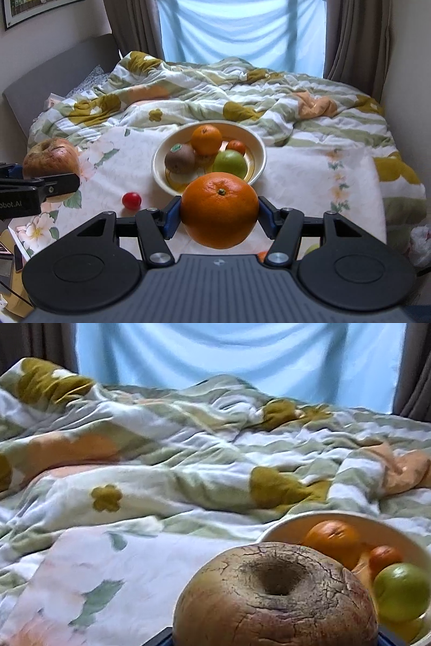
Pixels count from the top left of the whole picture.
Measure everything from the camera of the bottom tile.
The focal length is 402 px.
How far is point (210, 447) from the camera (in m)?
0.92
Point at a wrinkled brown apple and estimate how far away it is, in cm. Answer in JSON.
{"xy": [275, 635], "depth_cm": 10.6}
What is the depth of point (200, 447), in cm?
92.5
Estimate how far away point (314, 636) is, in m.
0.11
